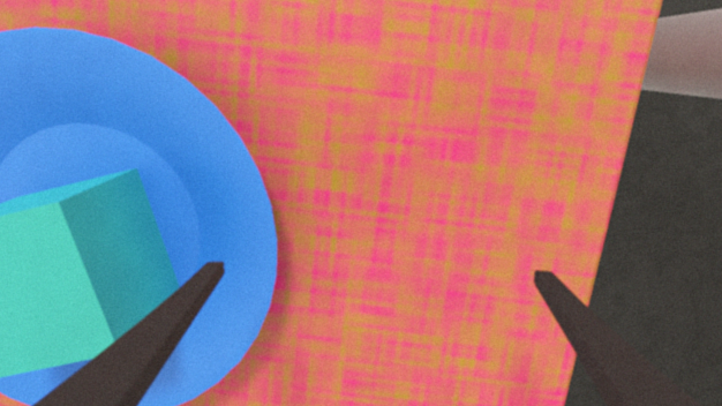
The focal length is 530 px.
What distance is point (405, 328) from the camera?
21.5cm

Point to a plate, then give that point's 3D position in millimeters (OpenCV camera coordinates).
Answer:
(183,171), at (-65, -12, 196)

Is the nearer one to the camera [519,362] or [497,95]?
[497,95]

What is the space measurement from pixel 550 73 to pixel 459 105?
0.03m

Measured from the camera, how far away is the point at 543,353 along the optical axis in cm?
21.5

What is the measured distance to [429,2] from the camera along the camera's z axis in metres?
0.18

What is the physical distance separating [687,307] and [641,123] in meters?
0.33

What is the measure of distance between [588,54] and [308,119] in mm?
101

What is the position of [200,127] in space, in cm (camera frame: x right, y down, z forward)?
(-5.5, -2.6, 18.3)

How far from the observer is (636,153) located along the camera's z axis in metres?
0.84

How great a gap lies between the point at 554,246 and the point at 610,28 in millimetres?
80

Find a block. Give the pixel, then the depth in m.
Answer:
(75, 271), 0.157 m

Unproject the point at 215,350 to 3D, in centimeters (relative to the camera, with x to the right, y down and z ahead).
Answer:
(-5.6, 5.7, 20.5)

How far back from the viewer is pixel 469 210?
0.20 metres

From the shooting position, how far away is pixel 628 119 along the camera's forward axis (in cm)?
19.0

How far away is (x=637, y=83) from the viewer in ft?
0.61

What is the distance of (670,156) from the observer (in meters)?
0.84
